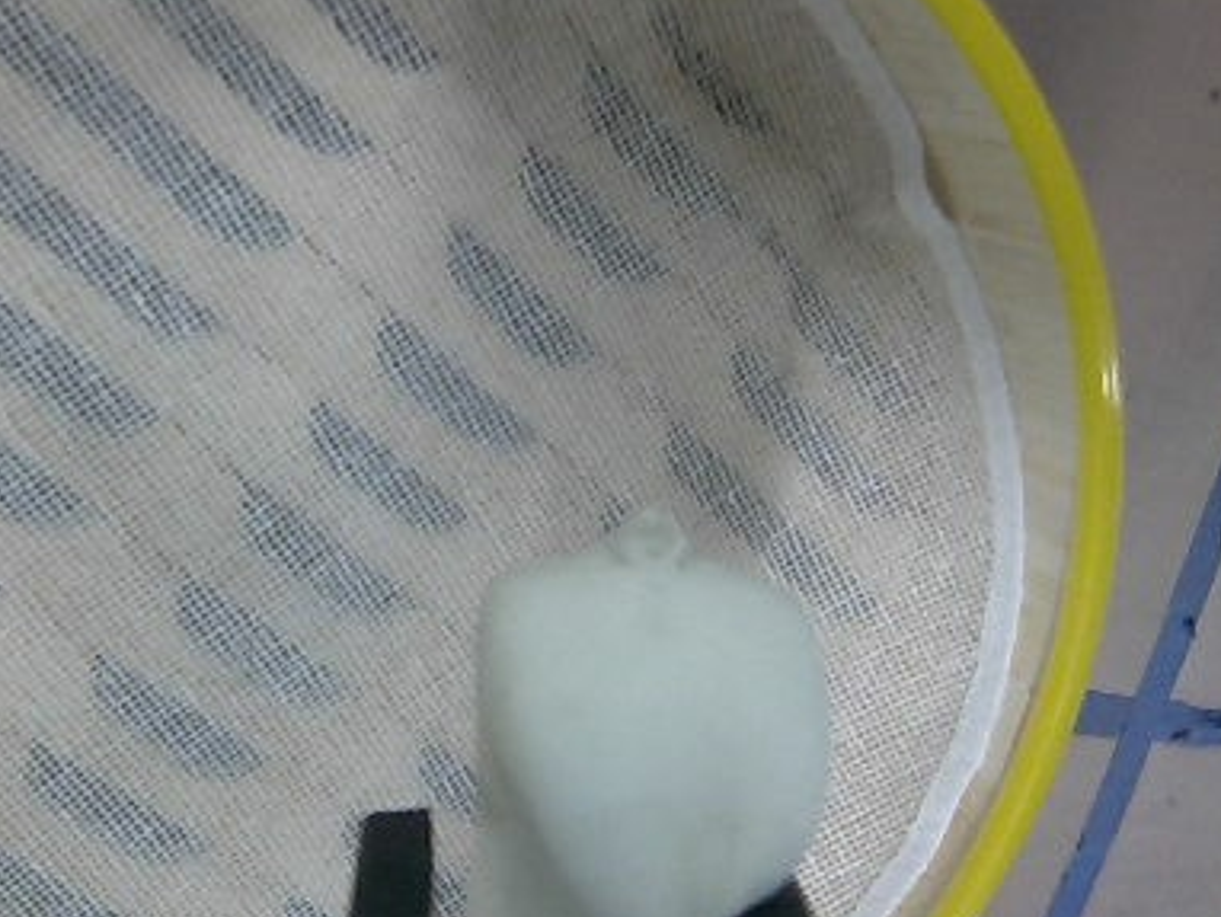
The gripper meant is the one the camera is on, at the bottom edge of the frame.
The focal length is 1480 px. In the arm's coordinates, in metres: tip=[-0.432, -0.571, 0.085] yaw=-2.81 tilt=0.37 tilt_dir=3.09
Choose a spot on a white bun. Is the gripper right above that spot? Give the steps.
White bun: pixel (650, 787)
Going straight down, the gripper lands at: (564, 910)
Offset right in the image ≈ 0.007 m
Offset up in the image ≈ 0.018 m
Image right, in the arm's axes = (cos(yaw), sin(yaw)) = (cos(-2.81), sin(-2.81)) = (-0.946, -0.326)
Image up, in the arm's axes = (-sin(yaw), cos(yaw)) = (0.326, -0.946)
Move = offset right × image right + offset up × image up = 0.007 × (-0.946, -0.326) + 0.018 × (0.326, -0.946) = (-0.001, -0.019) m
Goal = tip + move = (-0.432, -0.571) + (-0.001, -0.019) = (-0.433, -0.590) m
Length of the move = √((-0.001)² + (-0.019)²) = 0.019 m
Lined up (within 0.02 m)? 0.019 < 0.02, so yes
